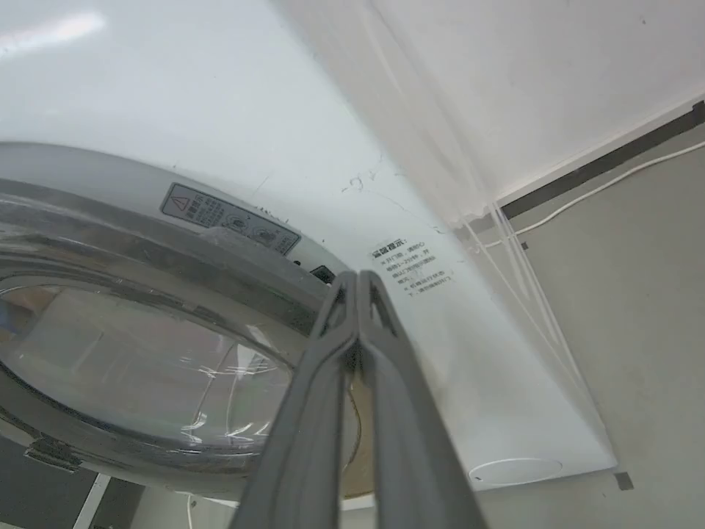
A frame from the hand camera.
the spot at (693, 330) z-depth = 0.504 metres
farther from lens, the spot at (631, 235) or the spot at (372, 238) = the spot at (631, 235)
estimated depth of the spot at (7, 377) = 0.332 metres
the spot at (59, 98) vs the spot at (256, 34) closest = the spot at (256, 34)
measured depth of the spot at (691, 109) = 0.616 metres
